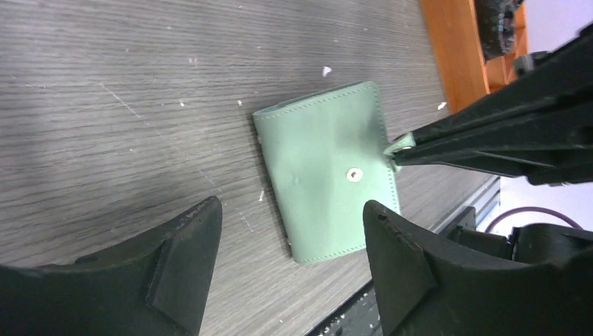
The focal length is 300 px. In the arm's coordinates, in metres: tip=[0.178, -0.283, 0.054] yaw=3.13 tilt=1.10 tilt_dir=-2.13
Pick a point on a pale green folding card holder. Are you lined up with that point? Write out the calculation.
Pale green folding card holder: pixel (322, 133)
Where the gripper would land if it went straight down: (242, 200)
Error right in the image ≈ 0.032 m
Error up in the image ≈ 0.039 m
Image right, in the arm's axes = (cos(yaw), sin(yaw)) = (cos(3.13), sin(3.13)) = (-1.000, 0.012)
Image up, in the arm's axes = (-sin(yaw), cos(yaw)) = (-0.012, -1.000)
Move = error right × image right + error up × image up = 0.032 × (-1.000, 0.012) + 0.039 × (-0.012, -1.000) = (-0.032, -0.039) m
Target = tip + move = (0.178, -0.283) + (-0.032, -0.039) = (0.146, -0.322) m
Length of the move = √((-0.032)² + (-0.039)²) = 0.050 m
Lined up (within 0.02 m)? 0.050 ≥ 0.02, so no
